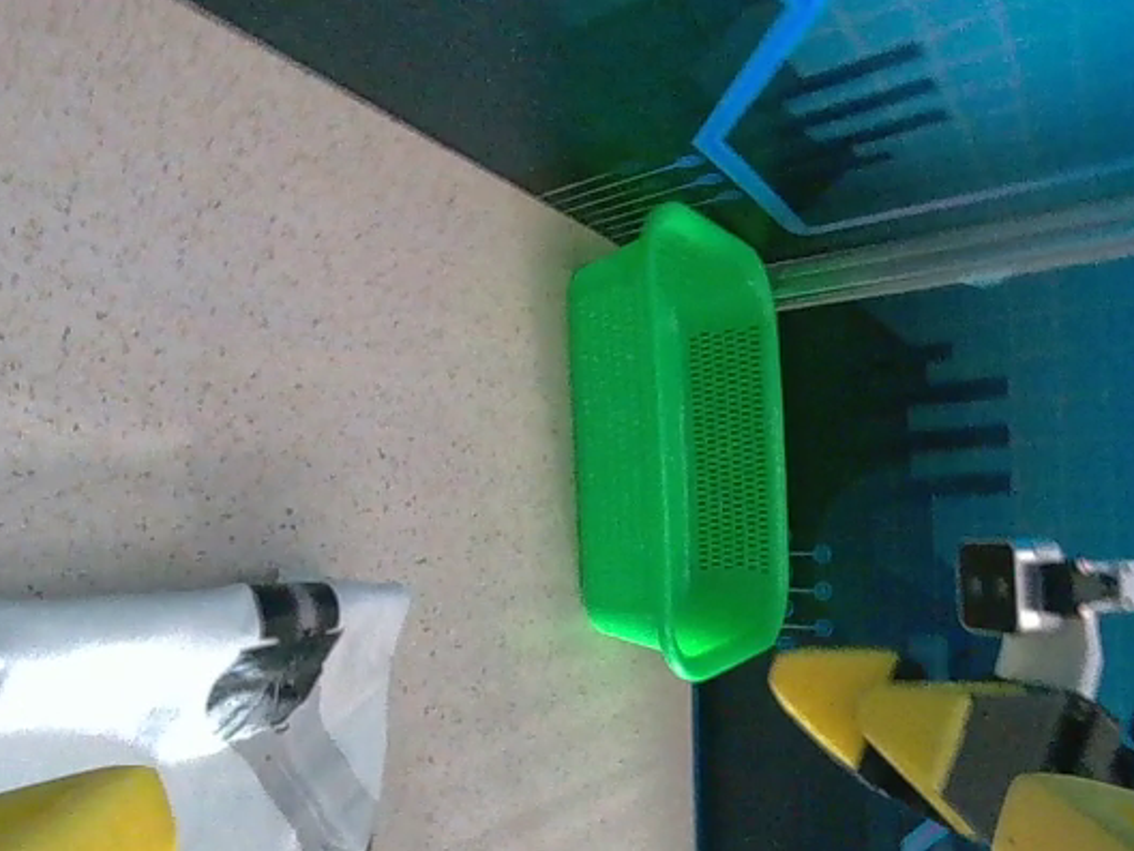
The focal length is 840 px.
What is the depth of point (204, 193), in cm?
41.9
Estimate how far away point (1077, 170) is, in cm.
63.2
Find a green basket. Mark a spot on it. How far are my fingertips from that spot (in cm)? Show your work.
Where the fingertips would meet: pixel (581, 813), depth ~ 9.3 cm
Green basket: pixel (702, 401), depth ~ 84.2 cm
Ahead = object depth - fingertip depth = 84.2 - 9.3 = 74.9 cm
Right of the fingertips ~ 13.1 cm
Down from the fingertips ~ -14.0 cm
Total distance = sqrt(ahead**2 + right**2 + down**2) = sqrt(74.9**2 + 13.1**2 + (-14.0)**2) = 77.3 cm
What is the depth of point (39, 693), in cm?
29.5
